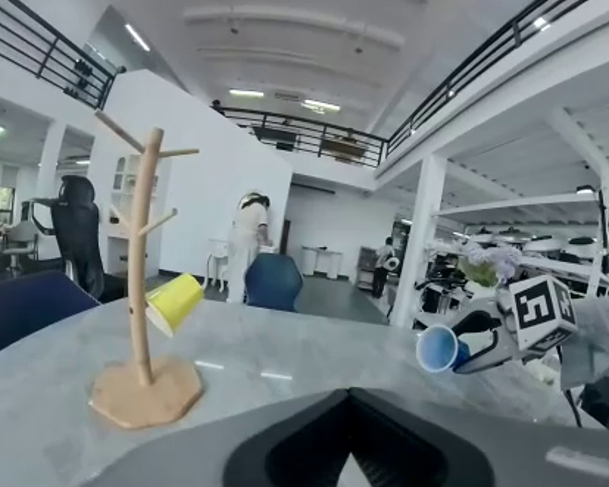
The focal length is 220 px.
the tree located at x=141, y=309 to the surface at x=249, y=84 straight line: 8.9 m
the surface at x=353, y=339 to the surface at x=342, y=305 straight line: 3.2 m
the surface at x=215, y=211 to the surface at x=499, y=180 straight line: 4.7 m
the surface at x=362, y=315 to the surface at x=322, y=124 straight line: 4.3 m
